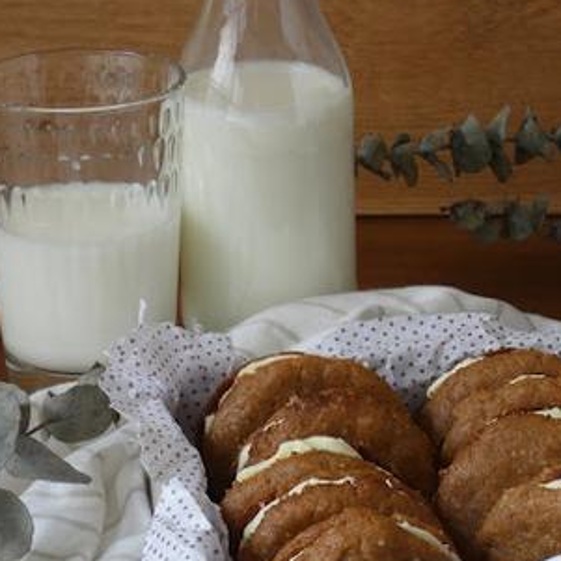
Where along the depth axis is the glass milk bottle near (263, 84), counting from the camera?
Answer: 1265 mm
Checking: how far is the brown cookie near (325, 506) from my camera right now?
Answer: 1027 mm
